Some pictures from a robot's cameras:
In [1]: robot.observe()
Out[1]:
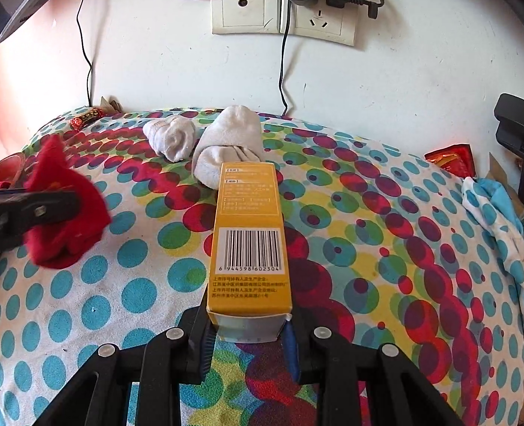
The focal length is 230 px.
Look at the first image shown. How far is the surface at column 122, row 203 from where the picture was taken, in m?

0.173m

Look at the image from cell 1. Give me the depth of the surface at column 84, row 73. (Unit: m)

0.280m

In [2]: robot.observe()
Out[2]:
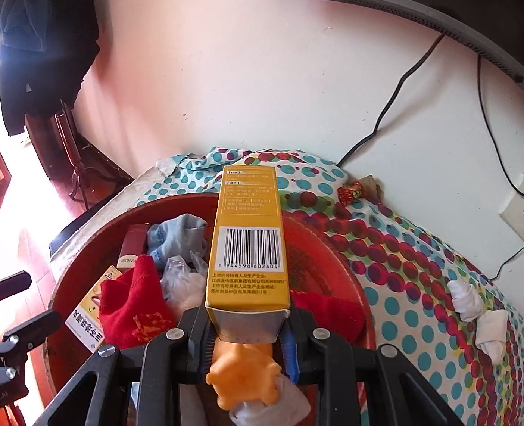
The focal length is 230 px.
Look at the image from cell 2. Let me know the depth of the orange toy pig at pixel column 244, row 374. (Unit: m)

0.119m

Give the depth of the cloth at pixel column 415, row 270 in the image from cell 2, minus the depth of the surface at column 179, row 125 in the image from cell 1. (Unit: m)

0.079m

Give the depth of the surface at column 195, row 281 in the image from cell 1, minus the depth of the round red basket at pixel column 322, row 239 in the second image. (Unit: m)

-0.116m

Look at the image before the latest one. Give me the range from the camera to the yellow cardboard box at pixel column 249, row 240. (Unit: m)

0.089m

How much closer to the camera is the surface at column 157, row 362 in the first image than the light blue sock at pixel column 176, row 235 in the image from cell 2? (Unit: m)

0.164m

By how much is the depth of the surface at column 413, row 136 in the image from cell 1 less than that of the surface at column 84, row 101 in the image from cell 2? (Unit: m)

0.881m

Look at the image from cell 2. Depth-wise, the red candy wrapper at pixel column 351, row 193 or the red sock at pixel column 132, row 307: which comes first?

The red sock

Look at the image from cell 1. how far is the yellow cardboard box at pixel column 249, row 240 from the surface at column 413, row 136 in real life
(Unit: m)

0.280m

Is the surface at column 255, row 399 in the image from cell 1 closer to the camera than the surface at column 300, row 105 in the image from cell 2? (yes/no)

Yes

